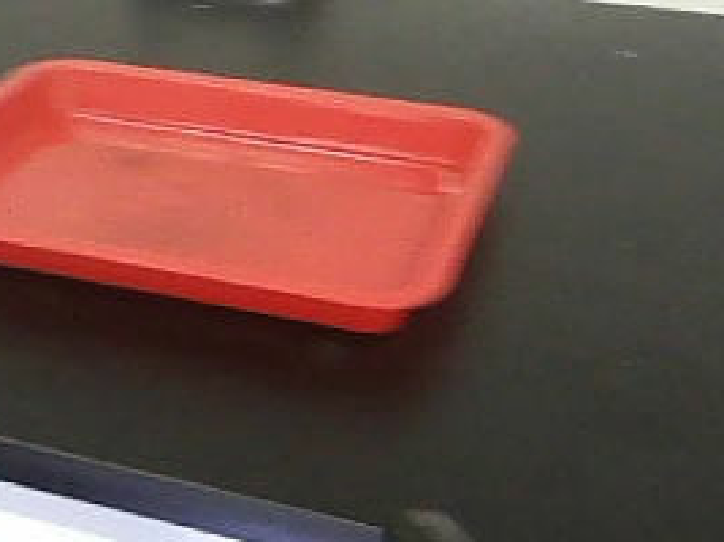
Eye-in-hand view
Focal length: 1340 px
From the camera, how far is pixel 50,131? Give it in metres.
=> About 0.877 metres from the camera.
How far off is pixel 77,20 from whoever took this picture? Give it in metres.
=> Maybe 1.084 metres.
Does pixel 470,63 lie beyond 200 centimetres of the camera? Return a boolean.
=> False
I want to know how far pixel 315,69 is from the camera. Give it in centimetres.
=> Depth: 100.8 centimetres.
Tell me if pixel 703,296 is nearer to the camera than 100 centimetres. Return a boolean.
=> True
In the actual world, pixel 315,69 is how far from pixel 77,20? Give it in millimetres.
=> Close to 219 millimetres.
